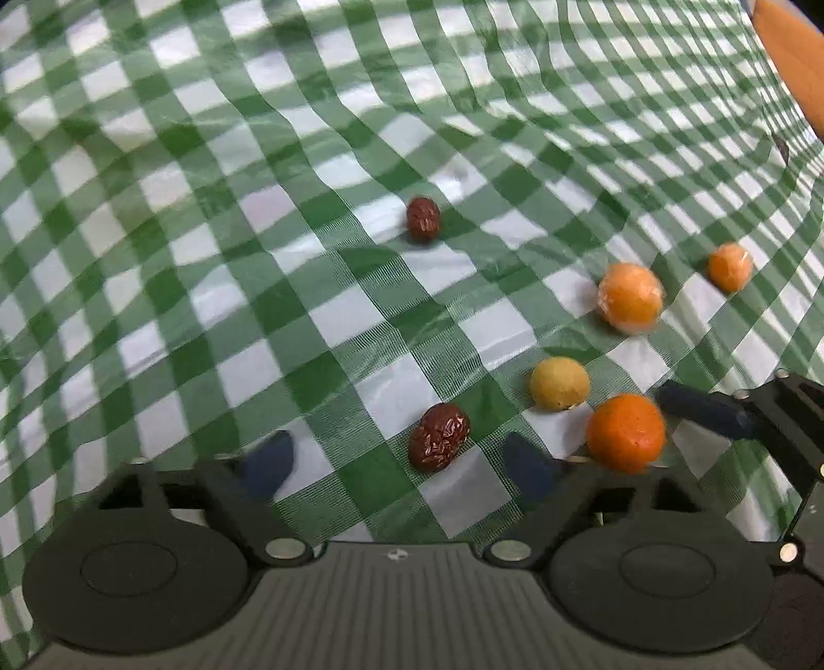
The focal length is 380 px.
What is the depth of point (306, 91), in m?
0.256
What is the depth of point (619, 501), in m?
0.076
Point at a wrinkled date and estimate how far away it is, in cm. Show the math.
Location: (442, 431)
Endpoints: (418, 470), (456, 405)
Size in the image = sqrt((456 - 418)^2 + (470 - 405)^2) = 75 px
Actual size ≈ 3.2 cm
Depth = focal length * actual size / size in the image = 380 * 3.2 / 75 = 16.2 cm
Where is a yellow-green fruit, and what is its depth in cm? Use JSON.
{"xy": [559, 382], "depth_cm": 16.1}
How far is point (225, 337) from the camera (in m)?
0.203
